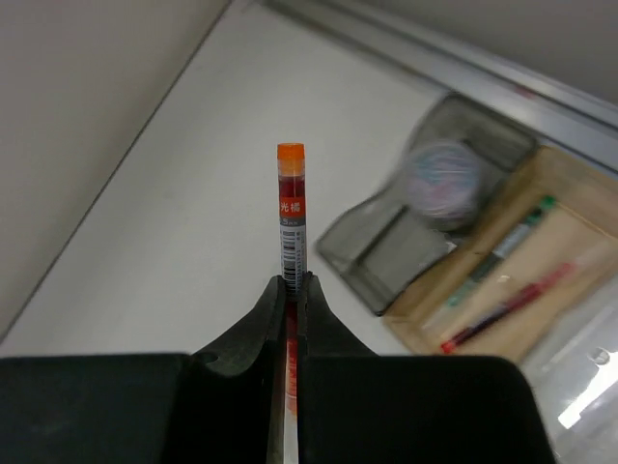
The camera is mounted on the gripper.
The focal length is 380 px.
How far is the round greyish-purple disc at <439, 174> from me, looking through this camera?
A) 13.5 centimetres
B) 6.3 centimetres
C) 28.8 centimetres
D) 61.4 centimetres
C) 28.8 centimetres

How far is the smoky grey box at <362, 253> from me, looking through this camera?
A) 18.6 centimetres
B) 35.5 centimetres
B) 35.5 centimetres

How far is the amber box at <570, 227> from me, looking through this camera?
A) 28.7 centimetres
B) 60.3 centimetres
A) 28.7 centimetres

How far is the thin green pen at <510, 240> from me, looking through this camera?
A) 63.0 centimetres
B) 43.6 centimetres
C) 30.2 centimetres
C) 30.2 centimetres

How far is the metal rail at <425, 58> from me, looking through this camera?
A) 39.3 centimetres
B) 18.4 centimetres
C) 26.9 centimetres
A) 39.3 centimetres

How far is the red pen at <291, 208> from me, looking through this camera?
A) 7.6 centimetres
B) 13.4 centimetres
B) 13.4 centimetres

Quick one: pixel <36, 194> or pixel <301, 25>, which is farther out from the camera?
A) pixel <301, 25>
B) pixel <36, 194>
B) pixel <36, 194>

